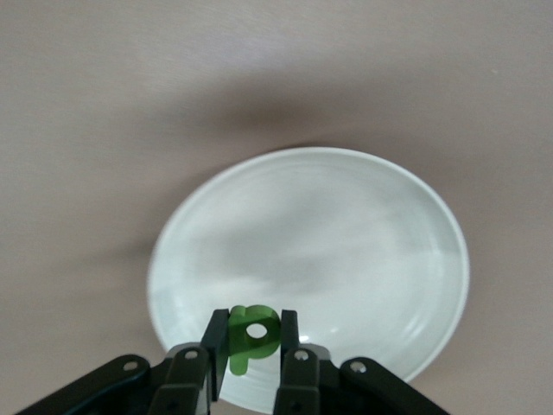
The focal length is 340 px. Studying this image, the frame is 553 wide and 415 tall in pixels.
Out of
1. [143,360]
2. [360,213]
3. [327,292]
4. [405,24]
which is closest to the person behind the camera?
[143,360]

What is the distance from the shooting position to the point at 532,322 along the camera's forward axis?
251 millimetres

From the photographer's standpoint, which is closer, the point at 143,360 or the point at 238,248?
the point at 143,360

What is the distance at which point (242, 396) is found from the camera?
0.240 metres

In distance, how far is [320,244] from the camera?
0.716 ft

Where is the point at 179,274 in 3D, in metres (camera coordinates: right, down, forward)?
(-0.063, 0.042, 0.213)

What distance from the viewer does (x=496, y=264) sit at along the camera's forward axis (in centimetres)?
23.2

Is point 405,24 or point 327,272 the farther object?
point 327,272

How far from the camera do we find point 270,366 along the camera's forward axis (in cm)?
24.9

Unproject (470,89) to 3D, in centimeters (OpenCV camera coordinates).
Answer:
(11.0, -6.8, 19.0)

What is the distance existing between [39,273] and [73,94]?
0.124 m

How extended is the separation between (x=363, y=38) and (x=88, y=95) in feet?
0.508

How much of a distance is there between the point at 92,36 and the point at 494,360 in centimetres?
35.5

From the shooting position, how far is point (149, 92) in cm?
18.6

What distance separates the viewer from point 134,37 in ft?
0.577

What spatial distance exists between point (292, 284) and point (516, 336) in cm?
18.2

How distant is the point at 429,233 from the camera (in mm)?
207

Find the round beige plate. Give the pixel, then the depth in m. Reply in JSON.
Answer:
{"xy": [363, 260], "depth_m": 0.223}
